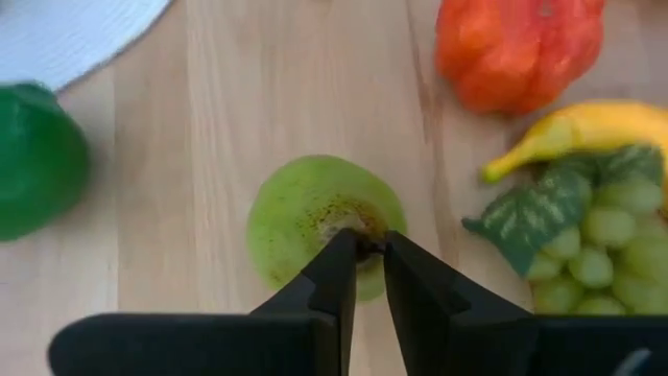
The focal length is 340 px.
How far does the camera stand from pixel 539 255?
14.8 centimetres

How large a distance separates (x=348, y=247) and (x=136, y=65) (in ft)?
0.629

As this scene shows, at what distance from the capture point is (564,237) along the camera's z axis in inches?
5.68

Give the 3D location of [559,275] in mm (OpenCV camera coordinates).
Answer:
(102, 38, 153)

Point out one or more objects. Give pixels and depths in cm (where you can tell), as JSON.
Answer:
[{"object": "pear", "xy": [312, 213]}, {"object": "counter", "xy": [240, 94], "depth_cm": 20.1}]

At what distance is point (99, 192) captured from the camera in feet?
0.645

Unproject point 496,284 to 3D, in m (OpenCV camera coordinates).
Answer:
(0.088, 0.051, 0.185)

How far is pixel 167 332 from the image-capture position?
35 mm

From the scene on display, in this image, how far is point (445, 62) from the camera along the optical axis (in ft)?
0.553

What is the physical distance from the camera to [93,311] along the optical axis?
189 millimetres

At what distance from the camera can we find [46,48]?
206 mm

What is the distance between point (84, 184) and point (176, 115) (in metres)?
0.064

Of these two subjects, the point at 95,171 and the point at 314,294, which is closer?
the point at 314,294

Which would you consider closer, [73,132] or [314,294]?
[314,294]

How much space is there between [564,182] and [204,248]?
0.187 meters

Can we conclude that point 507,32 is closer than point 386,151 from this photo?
Yes

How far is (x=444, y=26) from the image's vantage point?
0.159 metres

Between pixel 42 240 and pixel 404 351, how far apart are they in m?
0.218
